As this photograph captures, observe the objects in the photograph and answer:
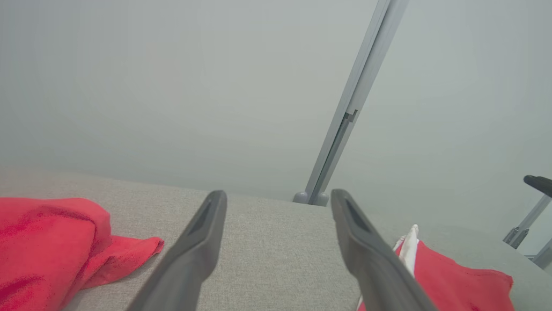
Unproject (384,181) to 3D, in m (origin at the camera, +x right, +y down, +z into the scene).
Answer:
(0.342, 0.084, 0.831)

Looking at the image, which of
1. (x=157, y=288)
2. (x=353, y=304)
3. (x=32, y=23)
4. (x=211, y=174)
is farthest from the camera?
(x=211, y=174)

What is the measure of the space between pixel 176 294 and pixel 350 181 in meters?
0.786

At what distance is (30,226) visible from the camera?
199 millimetres

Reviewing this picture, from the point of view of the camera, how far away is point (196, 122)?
1.999ft

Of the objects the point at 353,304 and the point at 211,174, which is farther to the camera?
the point at 211,174

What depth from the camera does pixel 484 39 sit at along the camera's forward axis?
26.53 inches

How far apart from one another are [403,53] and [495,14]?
10.45 inches

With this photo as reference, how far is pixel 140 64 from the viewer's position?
1.741 ft

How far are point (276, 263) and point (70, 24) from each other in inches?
21.34

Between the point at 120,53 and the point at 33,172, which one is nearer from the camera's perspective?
the point at 33,172

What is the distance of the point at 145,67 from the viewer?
536mm

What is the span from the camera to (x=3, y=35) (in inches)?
17.81

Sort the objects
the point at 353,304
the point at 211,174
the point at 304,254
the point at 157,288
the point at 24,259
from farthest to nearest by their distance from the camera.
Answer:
the point at 211,174, the point at 304,254, the point at 353,304, the point at 24,259, the point at 157,288

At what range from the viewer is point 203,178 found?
678 mm

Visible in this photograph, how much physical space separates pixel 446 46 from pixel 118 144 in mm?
830

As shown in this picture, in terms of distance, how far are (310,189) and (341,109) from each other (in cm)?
24.7

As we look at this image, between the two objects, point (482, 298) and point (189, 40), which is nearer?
point (482, 298)

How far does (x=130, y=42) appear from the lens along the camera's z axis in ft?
1.670

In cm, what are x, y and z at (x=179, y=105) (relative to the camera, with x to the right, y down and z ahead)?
(-21.0, -11.0, 58.4)

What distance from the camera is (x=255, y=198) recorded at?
0.425 metres

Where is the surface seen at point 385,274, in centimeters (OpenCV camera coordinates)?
(2.7, 3.0, 6.5)

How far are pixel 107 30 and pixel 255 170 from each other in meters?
0.430
